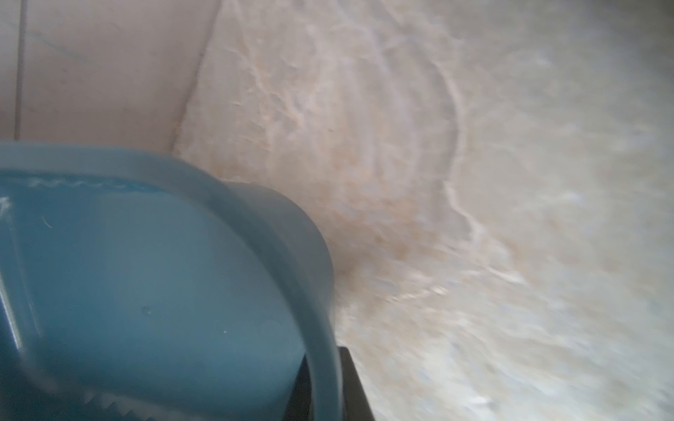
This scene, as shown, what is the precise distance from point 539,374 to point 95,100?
26.3 centimetres

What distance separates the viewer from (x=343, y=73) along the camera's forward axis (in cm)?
11.8

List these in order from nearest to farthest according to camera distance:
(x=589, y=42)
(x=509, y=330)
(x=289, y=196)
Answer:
(x=589, y=42), (x=509, y=330), (x=289, y=196)

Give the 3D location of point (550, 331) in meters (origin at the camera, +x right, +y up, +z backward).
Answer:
(0.087, -0.042, -0.093)

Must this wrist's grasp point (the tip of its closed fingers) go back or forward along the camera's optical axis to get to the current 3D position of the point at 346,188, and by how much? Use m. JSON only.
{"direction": "forward", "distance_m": 0.029}

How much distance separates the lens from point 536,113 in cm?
8.6

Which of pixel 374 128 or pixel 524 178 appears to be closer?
pixel 524 178

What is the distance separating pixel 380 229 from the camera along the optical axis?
0.118 m

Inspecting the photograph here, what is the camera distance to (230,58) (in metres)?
0.147

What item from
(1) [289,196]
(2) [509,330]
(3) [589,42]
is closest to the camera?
(3) [589,42]

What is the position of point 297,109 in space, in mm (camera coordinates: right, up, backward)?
(-18, 55, -131)

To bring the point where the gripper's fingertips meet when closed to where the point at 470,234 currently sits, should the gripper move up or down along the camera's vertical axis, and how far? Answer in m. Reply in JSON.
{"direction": "up", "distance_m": 0.043}

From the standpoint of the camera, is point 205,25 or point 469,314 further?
point 205,25

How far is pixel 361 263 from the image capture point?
0.406ft

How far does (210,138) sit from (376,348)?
0.163 m

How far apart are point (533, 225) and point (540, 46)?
0.060m

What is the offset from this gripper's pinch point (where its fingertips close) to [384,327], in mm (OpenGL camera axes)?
(27, -2, -26)

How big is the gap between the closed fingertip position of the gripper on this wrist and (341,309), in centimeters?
3.6

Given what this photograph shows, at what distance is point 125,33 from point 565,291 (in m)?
0.243

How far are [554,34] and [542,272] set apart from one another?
0.080 meters

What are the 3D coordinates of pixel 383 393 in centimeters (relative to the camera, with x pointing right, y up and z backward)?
(2.8, -8.8, -12.6)

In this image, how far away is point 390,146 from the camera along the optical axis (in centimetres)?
11.2

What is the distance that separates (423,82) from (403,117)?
0.048ft

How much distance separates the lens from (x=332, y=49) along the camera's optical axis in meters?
0.119

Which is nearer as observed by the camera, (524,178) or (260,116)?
(524,178)

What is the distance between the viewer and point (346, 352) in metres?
0.089

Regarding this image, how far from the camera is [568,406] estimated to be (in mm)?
94
